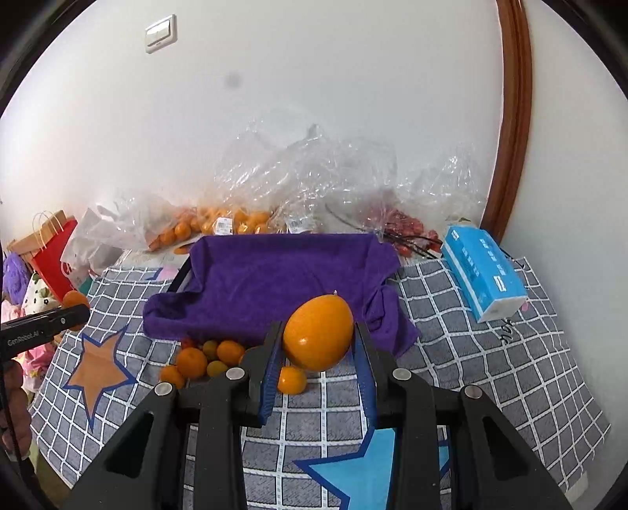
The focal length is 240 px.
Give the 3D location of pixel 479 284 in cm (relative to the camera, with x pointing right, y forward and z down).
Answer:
(22.1, 27.9, 2.5)

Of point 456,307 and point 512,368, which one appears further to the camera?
point 456,307

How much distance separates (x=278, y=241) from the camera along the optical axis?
1.364 ft

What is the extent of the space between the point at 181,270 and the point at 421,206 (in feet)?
1.520

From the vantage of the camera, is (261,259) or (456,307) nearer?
(456,307)

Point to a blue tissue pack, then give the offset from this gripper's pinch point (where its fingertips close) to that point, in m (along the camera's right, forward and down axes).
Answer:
[485, 273], offset (0.228, 0.145, -0.028)

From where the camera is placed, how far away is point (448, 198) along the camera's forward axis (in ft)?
1.377

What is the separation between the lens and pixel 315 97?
392 mm

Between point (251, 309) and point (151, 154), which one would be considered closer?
point (251, 309)

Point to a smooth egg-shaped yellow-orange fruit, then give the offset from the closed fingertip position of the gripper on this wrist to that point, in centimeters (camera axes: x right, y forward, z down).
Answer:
(318, 334), offset (-0.1, -2.9, -0.8)

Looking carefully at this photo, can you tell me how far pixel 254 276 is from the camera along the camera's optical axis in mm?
383

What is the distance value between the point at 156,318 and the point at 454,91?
2.247 ft

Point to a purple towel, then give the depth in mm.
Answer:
(283, 283), 370 mm

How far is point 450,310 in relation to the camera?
29.4 centimetres

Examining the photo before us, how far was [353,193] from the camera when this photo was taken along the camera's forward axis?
0.370 meters

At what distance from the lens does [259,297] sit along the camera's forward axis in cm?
34.8

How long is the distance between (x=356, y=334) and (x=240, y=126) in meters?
0.496

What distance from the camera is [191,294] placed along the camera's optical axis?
342mm

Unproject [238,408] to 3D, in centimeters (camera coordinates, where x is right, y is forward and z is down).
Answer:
(-2.4, 6.2, 4.3)

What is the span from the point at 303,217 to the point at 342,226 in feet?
0.236
